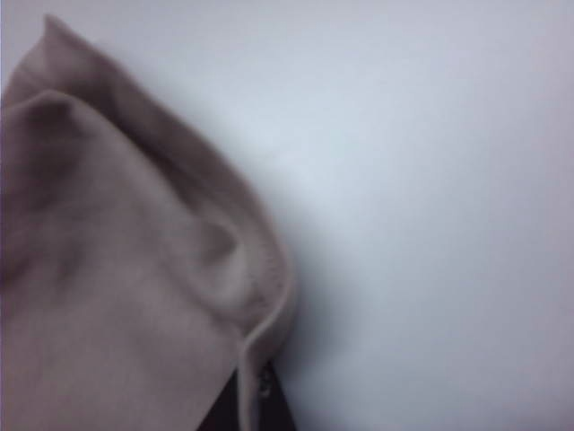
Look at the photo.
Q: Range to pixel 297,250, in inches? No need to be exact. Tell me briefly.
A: It's about 4 inches away.
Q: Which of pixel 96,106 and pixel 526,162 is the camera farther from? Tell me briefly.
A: Farther: pixel 96,106
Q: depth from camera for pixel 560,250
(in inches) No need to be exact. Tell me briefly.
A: I'd say 3 inches.
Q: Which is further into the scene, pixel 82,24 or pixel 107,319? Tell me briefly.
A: Farther: pixel 82,24
